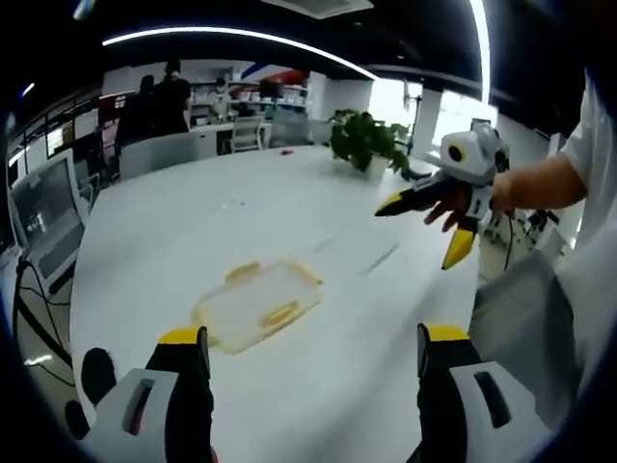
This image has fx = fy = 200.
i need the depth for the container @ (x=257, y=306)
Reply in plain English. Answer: Maybe 27.6 cm.
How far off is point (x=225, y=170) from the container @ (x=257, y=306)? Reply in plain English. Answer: The distance is about 66.4 cm.
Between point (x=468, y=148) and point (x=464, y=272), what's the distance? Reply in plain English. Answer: The distance is about 32.9 cm.
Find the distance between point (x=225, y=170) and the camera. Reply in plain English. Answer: It's about 75.8 cm away.
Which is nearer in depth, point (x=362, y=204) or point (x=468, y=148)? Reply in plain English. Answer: Point (x=468, y=148) sits closer.
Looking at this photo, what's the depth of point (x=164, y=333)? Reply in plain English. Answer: That's 20.2 cm.
